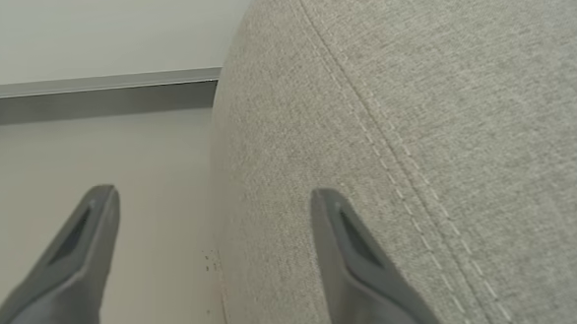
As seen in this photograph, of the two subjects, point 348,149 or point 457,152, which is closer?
point 457,152

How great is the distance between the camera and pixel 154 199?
1.828 ft

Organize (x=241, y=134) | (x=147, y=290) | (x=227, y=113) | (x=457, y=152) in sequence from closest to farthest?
(x=457, y=152), (x=241, y=134), (x=227, y=113), (x=147, y=290)

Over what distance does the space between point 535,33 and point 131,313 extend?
406 millimetres

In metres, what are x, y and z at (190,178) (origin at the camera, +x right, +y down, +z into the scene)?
(-0.120, 0.021, 0.586)

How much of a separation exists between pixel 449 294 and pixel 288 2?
0.579 ft

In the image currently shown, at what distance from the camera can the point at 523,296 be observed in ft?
0.435

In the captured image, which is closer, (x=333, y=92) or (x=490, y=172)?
(x=490, y=172)

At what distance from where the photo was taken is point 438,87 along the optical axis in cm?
18.3

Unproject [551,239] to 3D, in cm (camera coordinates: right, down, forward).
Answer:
(6.7, 2.0, 13.9)

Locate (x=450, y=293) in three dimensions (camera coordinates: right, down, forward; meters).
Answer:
(0.043, 0.036, 0.141)

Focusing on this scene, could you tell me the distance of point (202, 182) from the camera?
1.912 ft

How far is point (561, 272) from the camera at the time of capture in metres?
0.133

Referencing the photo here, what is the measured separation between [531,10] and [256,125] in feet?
0.394

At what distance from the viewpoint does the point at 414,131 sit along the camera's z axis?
0.175m

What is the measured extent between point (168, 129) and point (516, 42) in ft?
1.697

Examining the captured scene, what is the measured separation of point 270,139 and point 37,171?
460 mm

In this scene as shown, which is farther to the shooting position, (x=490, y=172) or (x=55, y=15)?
(x=55, y=15)

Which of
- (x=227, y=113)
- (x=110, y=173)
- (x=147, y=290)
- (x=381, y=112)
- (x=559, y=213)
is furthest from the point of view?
(x=110, y=173)

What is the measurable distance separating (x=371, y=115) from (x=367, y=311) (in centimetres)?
11.3

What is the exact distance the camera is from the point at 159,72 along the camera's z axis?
2.014 feet

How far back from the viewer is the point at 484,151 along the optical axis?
0.528ft

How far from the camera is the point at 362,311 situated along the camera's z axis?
0.085 m
